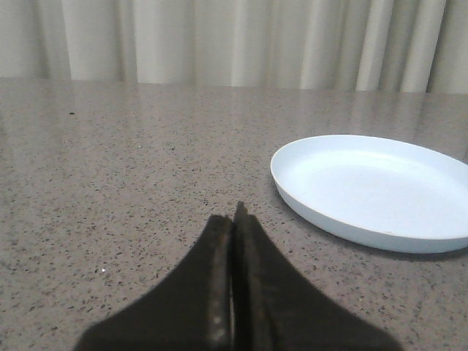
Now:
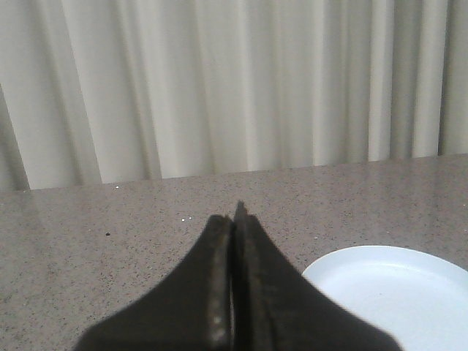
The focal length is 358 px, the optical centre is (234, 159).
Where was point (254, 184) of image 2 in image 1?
[237, 95]
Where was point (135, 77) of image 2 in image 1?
out of view
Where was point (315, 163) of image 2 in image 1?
[302, 85]
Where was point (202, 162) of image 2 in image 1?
[183, 71]
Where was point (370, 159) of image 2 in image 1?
[358, 88]
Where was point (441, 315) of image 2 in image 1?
[423, 194]
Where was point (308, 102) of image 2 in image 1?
[304, 17]
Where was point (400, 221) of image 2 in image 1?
[385, 130]
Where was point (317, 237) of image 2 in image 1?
[299, 134]
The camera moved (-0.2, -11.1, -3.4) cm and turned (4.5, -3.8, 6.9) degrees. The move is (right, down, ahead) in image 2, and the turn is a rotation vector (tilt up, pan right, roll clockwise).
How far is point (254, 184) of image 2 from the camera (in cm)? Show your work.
In image 1: (237, 95)
Lens distortion: small
Corrected for the turn = (237, 95) rotated by (-4.5, 3.8, -6.9) degrees = (255, 122)
Disparity in y = 122 − 184 = -62 px
Pixels from centre = 122 − 159 = -37 px
Depth = (focal length × move down − pixels from centre × move ahead) / disparity = (358 × (-11.1) − (-37) × (-3.4)) / (-62) = (-3973.8 − 125.8) / (-62) = -4099.6 / (-62) = 66.1 cm
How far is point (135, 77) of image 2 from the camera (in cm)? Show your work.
In image 1: out of view, so can't triangulate
Estimated depth ≈ 70.2 cm
